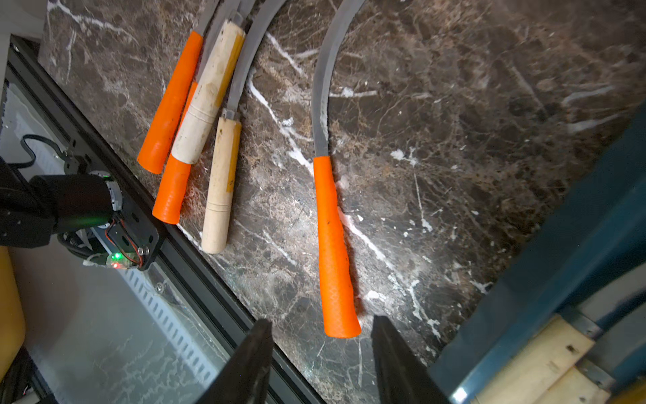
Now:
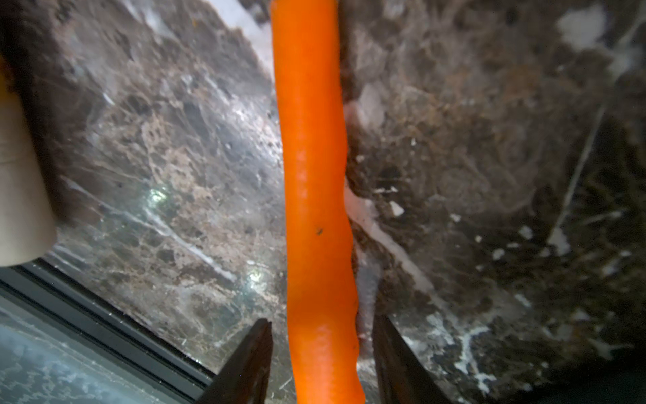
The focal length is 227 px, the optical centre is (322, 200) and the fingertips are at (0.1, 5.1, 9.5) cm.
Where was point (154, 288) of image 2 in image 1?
[257, 276]
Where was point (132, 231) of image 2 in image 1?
[255, 242]
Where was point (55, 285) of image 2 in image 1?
[211, 282]
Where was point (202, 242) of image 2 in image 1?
[283, 244]
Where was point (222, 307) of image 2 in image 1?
[288, 285]
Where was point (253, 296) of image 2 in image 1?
[304, 274]
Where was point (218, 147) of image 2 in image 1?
[295, 201]
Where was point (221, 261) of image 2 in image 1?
[291, 254]
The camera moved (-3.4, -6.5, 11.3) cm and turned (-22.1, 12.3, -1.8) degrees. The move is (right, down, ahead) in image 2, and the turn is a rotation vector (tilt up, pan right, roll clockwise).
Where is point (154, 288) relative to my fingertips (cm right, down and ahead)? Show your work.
Match in image 1: (257, 276)
Lens distortion: small
With the camera's turn undone = (257, 276) rotated by (22.1, -12.3, 1.8) degrees = (203, 185)
Parallax in y = 185 − 288 = -103 px
Pixels from centre = 185 − 200 = -15 px
Depth = (focal length × move down − pixels from centre × move ahead) ÷ parallax = (227 × (-6.5) − (-15) × 11.3) ÷ (-103) = (-1475.5 − (-169.5)) ÷ (-103) = -1306 ÷ (-103) = 12.7 cm
Right of the camera ≈ -9.4 cm
Down from the camera ≈ 4.6 cm
Offset = (right, down, depth) − fingertips = (-9.4, 4.6, 12.7) − (0.1, 5.1, 9.5) = (-9.5, -0.5, 3.2) cm
Between the fingers? no
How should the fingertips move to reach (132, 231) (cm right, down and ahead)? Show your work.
Match in image 1: (255, 242)
Lens distortion: small, but non-square pixels can throw off triangulation
Depth by eye ≈ 10.4 cm
Right of the camera = (x − centre x) × depth ÷ focal length = (132 − 322) × 10.4 ÷ 227 = -8.7 cm
Down from the camera = (y − centre y) × depth ÷ focal length = (231 − 200) × 10.4 ÷ 227 = 1.4 cm
Offset = (right, down, depth) − fingertips = (-8.7, 1.4, 10.4) − (0.1, 5.1, 9.5) = (-8.8, -3.7, 0.9) cm
Between the fingers? no
